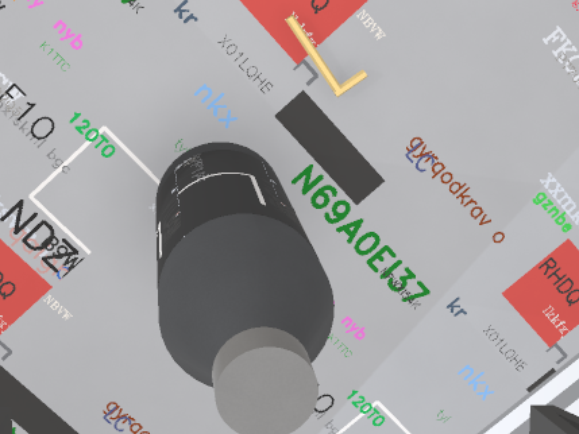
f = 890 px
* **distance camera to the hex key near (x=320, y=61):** 41 centimetres
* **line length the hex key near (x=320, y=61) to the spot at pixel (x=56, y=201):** 14 centimetres
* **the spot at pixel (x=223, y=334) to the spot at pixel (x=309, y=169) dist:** 17 centimetres
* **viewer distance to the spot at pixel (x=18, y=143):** 40 centimetres
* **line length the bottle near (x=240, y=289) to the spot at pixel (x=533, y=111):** 22 centimetres
